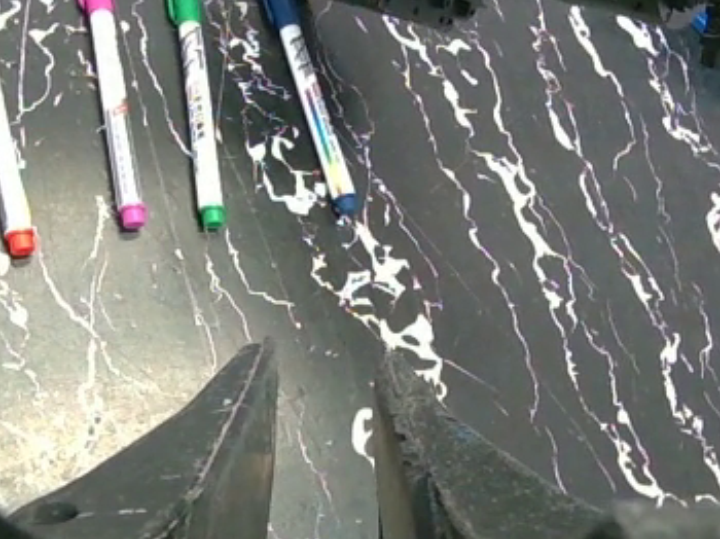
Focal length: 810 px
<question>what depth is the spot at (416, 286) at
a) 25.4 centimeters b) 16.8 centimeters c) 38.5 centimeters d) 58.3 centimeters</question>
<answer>c)</answer>
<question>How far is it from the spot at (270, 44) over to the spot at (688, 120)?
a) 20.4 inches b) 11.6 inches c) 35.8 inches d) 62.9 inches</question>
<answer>b)</answer>
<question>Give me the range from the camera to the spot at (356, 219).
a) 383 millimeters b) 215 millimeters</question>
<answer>a)</answer>
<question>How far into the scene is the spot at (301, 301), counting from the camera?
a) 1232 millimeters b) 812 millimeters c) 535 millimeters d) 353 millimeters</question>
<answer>d)</answer>
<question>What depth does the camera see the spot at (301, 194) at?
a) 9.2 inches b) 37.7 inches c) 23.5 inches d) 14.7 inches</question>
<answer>d)</answer>
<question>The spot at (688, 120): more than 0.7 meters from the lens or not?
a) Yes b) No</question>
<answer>b)</answer>
